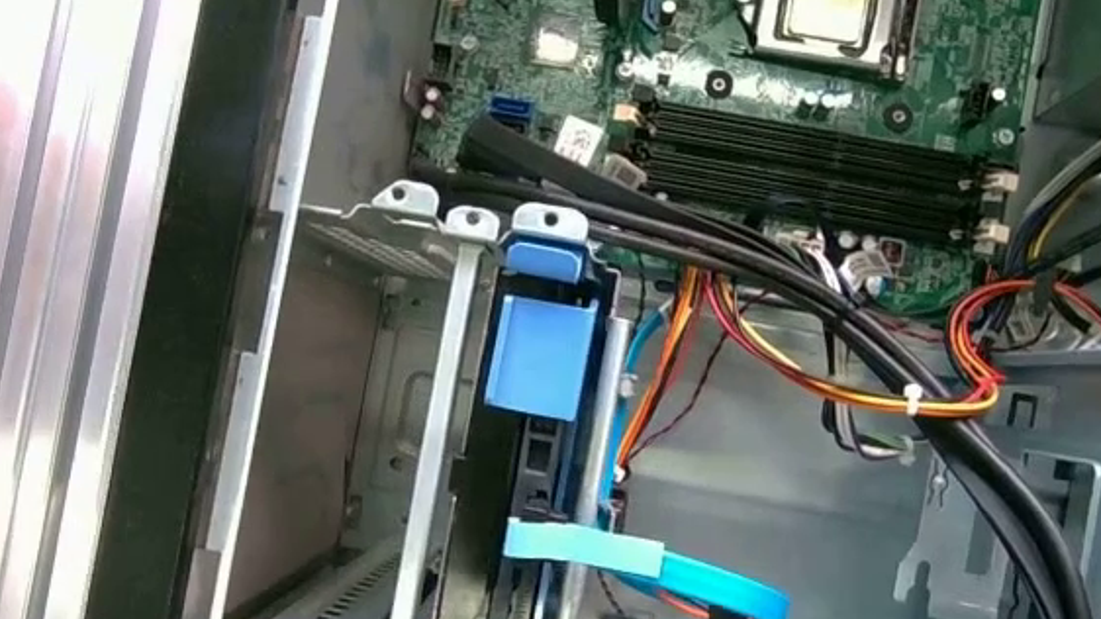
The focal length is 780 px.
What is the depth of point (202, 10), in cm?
16.5
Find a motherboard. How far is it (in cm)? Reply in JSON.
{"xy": [792, 59], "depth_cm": 31.9}
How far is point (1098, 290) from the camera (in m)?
0.324
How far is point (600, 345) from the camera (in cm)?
18.9
